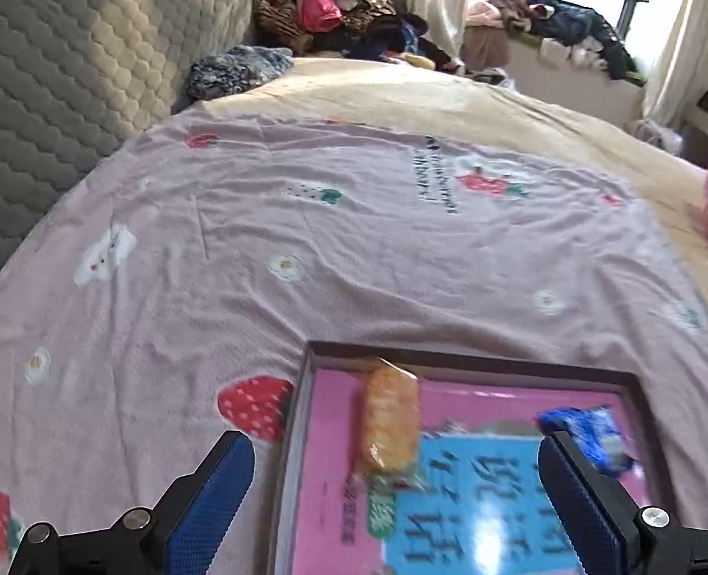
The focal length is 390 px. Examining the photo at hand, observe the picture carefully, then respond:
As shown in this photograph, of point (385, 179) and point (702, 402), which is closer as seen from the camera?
point (702, 402)

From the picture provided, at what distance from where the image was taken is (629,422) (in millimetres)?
283

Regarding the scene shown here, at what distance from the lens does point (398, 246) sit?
424 mm

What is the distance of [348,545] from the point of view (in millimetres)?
216

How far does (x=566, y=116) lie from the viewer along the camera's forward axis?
1.118 metres

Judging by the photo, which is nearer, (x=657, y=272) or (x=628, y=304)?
(x=628, y=304)

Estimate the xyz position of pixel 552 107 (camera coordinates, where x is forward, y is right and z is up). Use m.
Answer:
(1.166, 0.675, 0.657)

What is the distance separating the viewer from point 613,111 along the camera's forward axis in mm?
2157

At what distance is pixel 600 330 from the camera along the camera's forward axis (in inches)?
14.17

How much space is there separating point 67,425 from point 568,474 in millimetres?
339

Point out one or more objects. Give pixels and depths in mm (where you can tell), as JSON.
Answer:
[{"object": "shallow box", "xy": [303, 400], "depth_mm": 275}, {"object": "blue snack packet", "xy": [588, 432], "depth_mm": 256}, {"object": "orange snack packet", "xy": [389, 419], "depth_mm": 259}, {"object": "grey quilted headboard", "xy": [23, 80]}]

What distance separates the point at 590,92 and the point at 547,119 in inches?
67.23

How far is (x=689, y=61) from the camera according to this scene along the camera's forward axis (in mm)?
1628

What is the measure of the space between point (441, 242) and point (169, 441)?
0.340 m

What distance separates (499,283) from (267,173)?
0.337 m

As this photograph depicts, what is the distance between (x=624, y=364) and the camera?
33.1cm

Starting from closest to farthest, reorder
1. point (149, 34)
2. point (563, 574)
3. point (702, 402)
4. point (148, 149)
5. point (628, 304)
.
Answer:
point (563, 574) → point (702, 402) → point (628, 304) → point (148, 149) → point (149, 34)

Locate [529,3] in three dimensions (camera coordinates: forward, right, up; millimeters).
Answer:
(1938, 1071, 1941)
